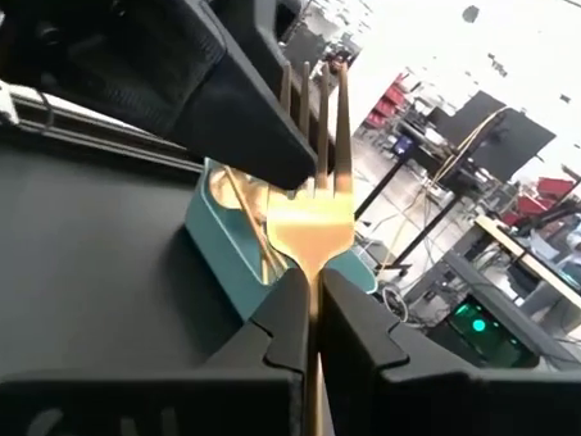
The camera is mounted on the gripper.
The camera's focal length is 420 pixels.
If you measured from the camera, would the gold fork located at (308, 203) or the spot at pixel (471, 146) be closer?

the gold fork located at (308, 203)

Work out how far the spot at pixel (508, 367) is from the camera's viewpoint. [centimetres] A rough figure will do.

about 238 centimetres

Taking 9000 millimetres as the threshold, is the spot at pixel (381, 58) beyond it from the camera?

no

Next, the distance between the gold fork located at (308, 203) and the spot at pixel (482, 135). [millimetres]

about 2735 millimetres

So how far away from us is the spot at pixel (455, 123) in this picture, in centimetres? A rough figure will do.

about 272 centimetres

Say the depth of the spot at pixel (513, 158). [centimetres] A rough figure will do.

about 248 centimetres

